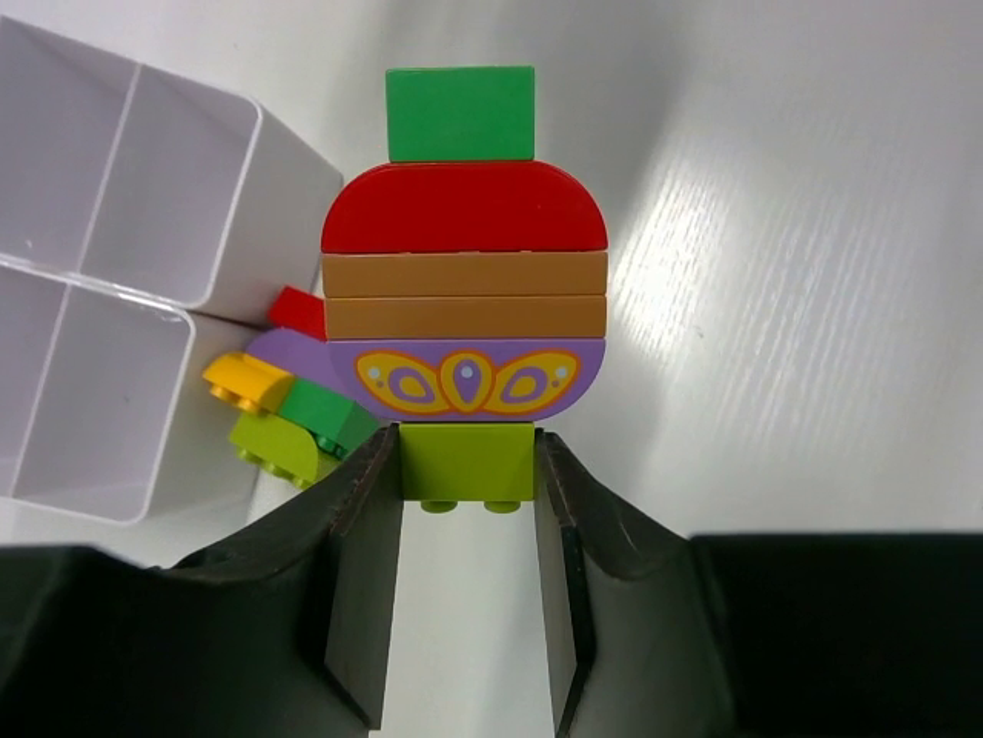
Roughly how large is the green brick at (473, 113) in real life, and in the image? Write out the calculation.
Real size ≈ 3.1 cm
Edge pixels: (388, 115), (534, 113)
Apparent size = √((534 − 388)² + (115 − 113)²) = 146 px
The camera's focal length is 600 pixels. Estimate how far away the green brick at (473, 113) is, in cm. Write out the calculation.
Distance = focal length × real size / apparent size = 600 × 3.1 / 146 = 12.7 cm
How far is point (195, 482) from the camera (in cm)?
27.4
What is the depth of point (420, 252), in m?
0.13
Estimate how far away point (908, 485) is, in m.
0.23
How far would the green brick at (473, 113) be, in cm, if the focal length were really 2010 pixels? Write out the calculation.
Distance = focal length × real size / apparent size = 2010 × 3.1 / 146 = 42.7 cm
